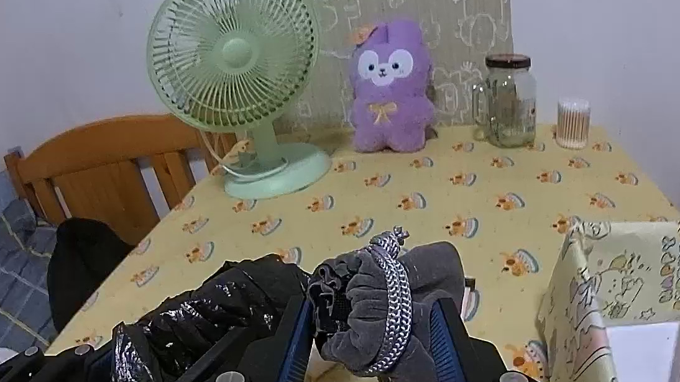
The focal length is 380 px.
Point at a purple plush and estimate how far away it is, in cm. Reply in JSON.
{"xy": [390, 89], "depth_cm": 57.1}
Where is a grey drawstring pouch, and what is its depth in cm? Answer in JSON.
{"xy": [393, 313], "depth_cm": 10.4}
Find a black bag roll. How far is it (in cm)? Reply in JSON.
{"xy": [212, 313], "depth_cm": 13.3}
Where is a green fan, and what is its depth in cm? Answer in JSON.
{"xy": [243, 83], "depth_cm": 41.8}
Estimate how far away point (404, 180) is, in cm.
51.8
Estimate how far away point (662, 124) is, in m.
0.61
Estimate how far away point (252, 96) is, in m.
0.44
